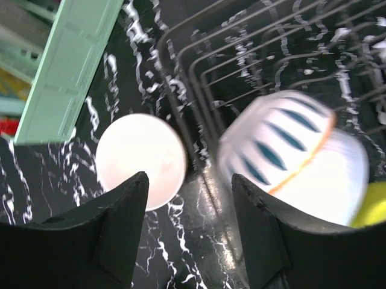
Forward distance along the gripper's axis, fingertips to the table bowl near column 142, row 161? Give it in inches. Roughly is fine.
Estimated 4 inches.
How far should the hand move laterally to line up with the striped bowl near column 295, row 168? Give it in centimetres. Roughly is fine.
7 centimetres right to line up with the striped bowl near column 295, row 168.
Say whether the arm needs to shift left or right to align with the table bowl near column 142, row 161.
Should be left.
